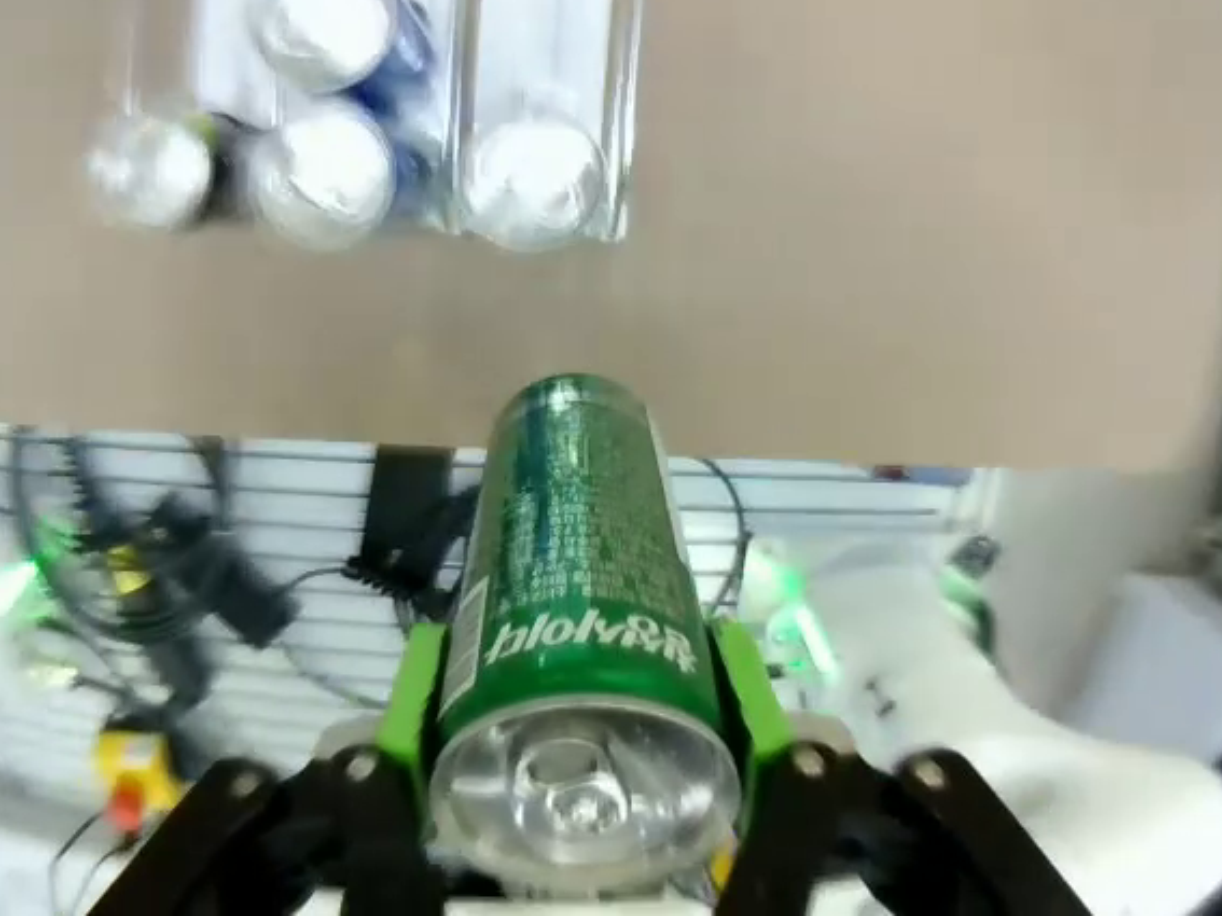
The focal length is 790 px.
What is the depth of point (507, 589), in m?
0.13
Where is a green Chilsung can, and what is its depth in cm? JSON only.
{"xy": [582, 776], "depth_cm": 10.6}
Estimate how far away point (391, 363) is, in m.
0.42
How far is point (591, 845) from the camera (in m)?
0.11
